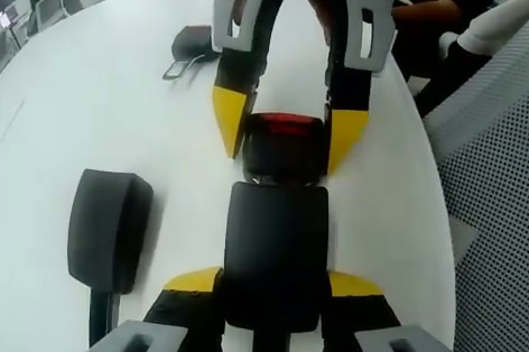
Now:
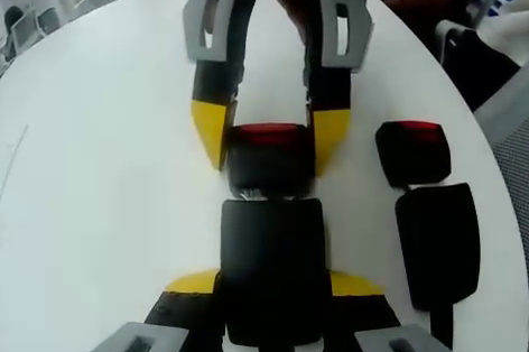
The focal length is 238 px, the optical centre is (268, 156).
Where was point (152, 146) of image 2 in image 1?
[92, 113]
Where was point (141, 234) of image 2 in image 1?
[63, 176]
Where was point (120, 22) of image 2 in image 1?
[115, 12]
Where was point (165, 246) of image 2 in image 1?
[73, 186]
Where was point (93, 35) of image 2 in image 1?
[92, 21]
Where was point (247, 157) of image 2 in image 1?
moved
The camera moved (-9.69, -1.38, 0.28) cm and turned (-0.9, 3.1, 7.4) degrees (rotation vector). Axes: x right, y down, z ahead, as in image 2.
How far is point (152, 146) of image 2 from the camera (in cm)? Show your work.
Same point in image 1: (92, 113)
Lens distortion: too large to triangulate
Estimated depth ≈ 17.3 cm
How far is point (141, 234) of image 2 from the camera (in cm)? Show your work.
Same point in image 1: (63, 176)
Lens distortion: too large to triangulate
Estimated depth ≈ 13.6 cm
